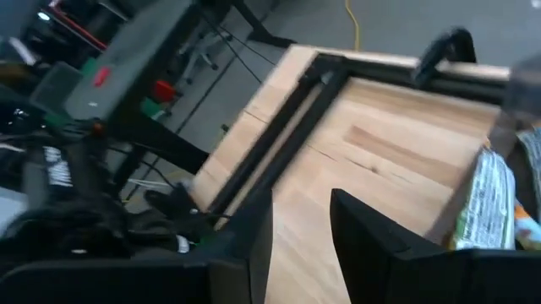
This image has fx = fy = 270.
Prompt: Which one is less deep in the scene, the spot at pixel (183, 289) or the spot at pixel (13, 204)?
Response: spot at pixel (183, 289)

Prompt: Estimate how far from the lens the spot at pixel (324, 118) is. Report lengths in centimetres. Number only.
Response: 40.3

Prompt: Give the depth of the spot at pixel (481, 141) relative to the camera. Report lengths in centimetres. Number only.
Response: 26.2

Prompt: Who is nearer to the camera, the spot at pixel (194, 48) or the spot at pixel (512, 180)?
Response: spot at pixel (512, 180)

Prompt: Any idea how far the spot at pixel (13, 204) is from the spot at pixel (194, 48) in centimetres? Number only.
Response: 238.3

